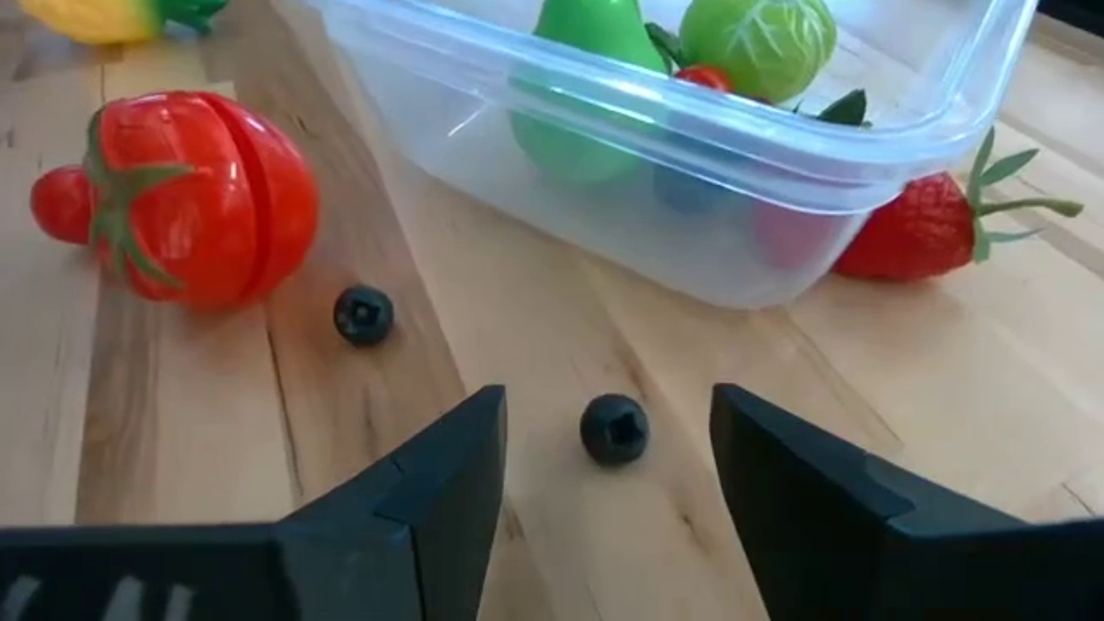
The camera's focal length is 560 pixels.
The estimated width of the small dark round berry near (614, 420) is 1.5 centimeters.
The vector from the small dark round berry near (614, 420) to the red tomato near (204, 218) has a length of 10.4 centimeters.
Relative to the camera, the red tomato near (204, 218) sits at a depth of 12.6 centimeters.
